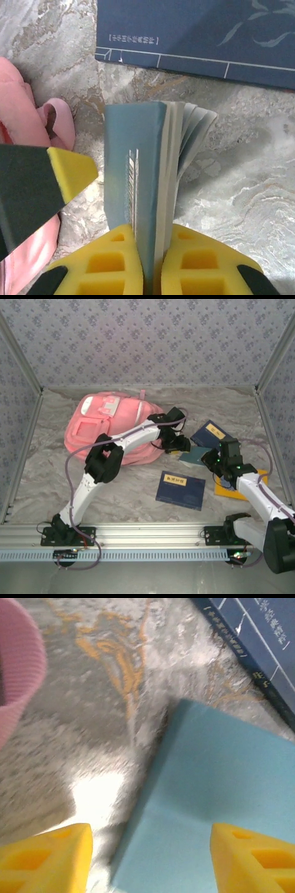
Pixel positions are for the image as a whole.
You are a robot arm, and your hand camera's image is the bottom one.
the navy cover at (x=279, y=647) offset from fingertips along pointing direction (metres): 0.06
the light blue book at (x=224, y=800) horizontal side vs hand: right
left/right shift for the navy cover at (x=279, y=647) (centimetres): right: 6
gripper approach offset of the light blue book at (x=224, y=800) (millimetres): 15
